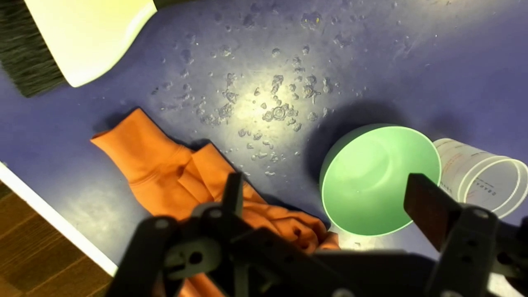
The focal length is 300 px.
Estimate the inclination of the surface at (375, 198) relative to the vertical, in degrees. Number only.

43

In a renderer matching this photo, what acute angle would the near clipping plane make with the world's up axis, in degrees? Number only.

68

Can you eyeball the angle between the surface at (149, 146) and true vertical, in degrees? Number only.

59

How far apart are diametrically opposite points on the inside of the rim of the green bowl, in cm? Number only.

16

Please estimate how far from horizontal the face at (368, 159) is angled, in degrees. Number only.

3

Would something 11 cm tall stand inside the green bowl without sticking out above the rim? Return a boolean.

False

